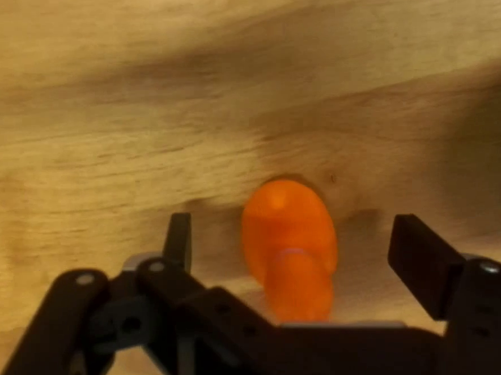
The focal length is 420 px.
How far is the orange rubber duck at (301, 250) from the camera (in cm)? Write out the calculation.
Actual size ≈ 3.7 cm
Endpoints: (242, 250), (337, 250)
Size in pixels = 337 - 242 = 95 px
Distance = focal length * actual size / size in pixels = 420 * 3.7 / 95 = 16.4 cm
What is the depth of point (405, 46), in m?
0.151
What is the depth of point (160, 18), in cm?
15.5
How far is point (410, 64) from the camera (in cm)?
15.3
